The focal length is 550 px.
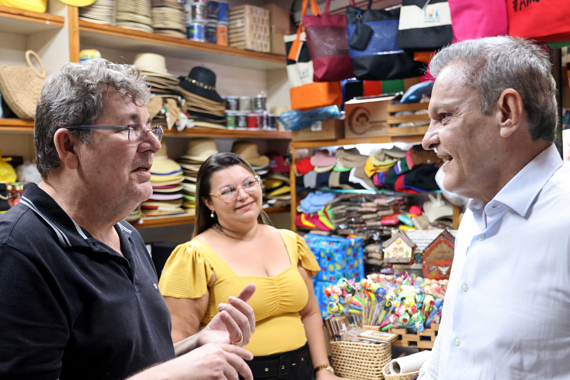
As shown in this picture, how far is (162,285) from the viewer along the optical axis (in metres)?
2.25

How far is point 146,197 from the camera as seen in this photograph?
4.38ft

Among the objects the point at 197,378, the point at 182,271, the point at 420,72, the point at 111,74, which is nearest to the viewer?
the point at 197,378

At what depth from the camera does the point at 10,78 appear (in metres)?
3.08

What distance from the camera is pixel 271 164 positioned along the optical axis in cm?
459

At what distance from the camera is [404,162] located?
3.54m

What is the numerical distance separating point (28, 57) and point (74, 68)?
7.58 ft

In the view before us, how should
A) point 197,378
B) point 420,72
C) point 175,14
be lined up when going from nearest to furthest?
point 197,378, point 420,72, point 175,14

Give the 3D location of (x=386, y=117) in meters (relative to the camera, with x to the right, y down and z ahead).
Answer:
(0.69, -0.49, 3.65)

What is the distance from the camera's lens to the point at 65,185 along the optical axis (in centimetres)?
121

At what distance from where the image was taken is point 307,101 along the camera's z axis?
3.60m

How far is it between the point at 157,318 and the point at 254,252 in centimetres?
113

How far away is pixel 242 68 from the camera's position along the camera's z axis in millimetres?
4808

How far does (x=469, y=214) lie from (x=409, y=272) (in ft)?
7.20

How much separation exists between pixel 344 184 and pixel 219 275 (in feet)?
6.07

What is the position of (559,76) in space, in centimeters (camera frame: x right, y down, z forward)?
(147, -61, 287)

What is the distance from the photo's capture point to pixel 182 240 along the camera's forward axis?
439cm

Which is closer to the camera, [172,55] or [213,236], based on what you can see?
[213,236]

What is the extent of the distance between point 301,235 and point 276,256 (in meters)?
1.93

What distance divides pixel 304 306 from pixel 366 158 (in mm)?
1750

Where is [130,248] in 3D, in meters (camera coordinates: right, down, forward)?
(-0.38, 0.14, 1.37)

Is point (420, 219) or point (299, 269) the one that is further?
point (420, 219)

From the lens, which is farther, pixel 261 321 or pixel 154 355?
pixel 261 321
